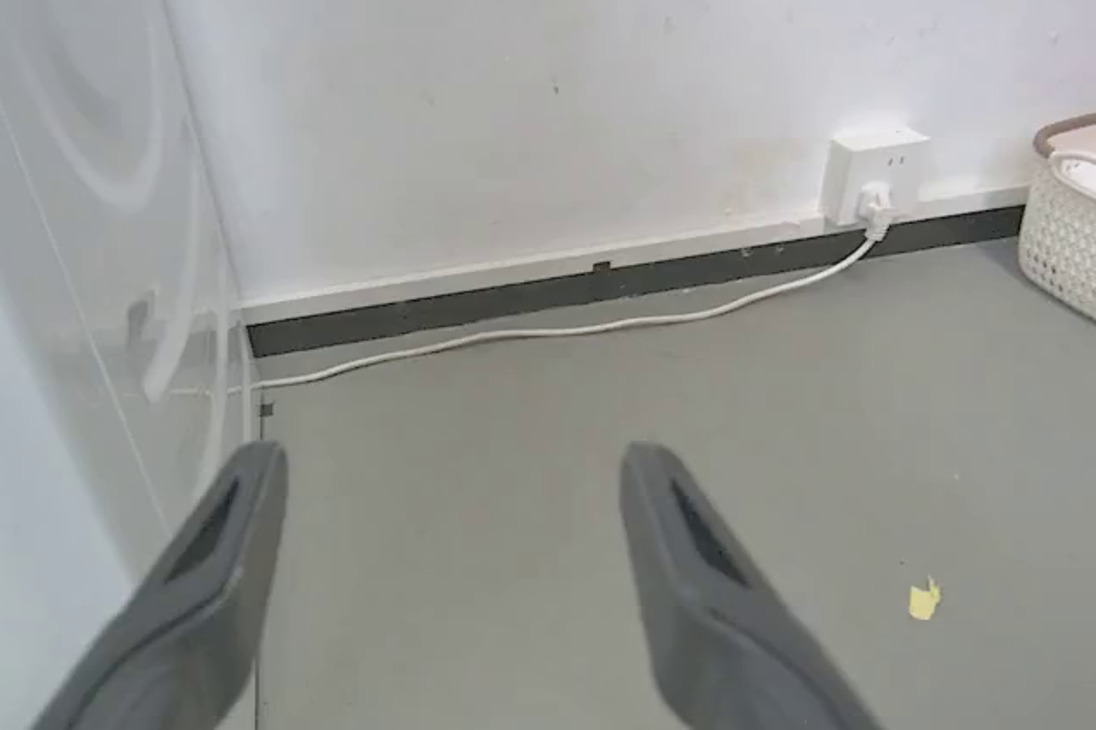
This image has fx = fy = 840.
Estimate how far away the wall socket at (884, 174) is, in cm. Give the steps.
Physical size ≈ 10.5 cm
Endpoints: (823, 183), (923, 170)
Size in the image = sqrt((923 - 823)^2 + (183 - 170)^2) = 101 px
Distance = focal length * physical size / size in the image = 840 * 10.5 / 101 = 87.3 cm
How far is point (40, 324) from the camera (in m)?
0.304
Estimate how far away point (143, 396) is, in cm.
43.7
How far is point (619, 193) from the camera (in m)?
0.879
